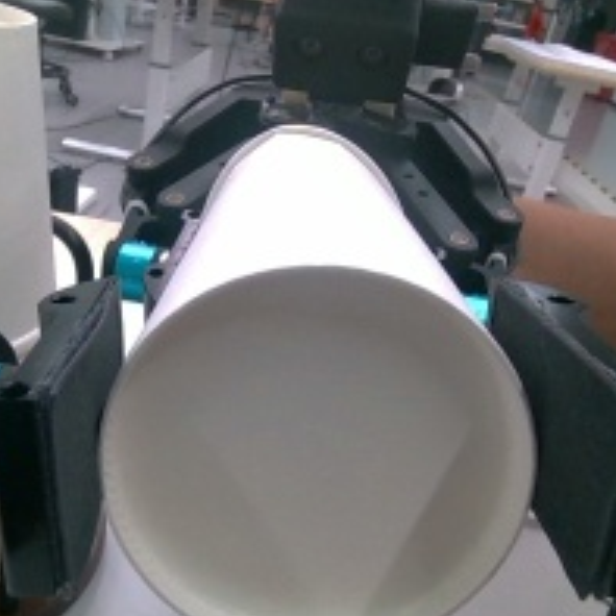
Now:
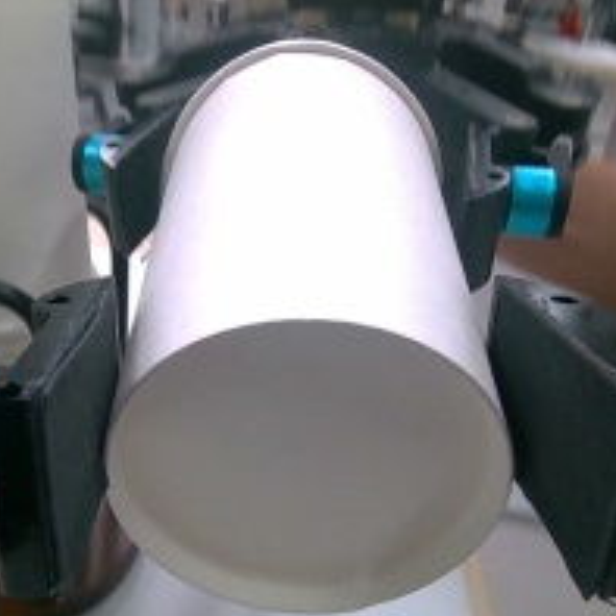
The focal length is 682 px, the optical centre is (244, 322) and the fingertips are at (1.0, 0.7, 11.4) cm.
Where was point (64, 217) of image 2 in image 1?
[30, 248]
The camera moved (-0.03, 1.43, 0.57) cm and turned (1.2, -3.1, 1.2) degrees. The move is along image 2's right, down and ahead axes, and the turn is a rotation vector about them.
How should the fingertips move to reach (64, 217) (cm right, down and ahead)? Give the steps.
Same point in image 1: (30, 248)
Lens distortion: small
Corrected for the turn = (30, 248) rotated by (-1.2, 3.1, -1.2) degrees = (69, 267)
Disparity in y = 267 - 217 = 50 px
Pixels from centre = 267 - 322 = -55 px
Depth = (focal length · move down - pixels from centre · move ahead) / disparity = (682 · 1.43 - (-55) · 0.57) / 50 = (975.26 - (-31.35)) / 50 = 1006.61 / 50 = 20.1 cm
Right of the camera = (x - centre x) · depth / focal length = (64 - 244) · 20.1 / 682 = -5.3 cm
Down from the camera = (y - centre y) · depth / focal length = (217 - 322) · 20.1 / 682 = -3.1 cm
From the fingertips = (right, down, depth) - fingertips = (-5.3, -3.1, 20.1) - (1.0, 0.7, 11.4) = (-6.3, -3.8, 8.7) cm
Is that point where the fingertips would close? no
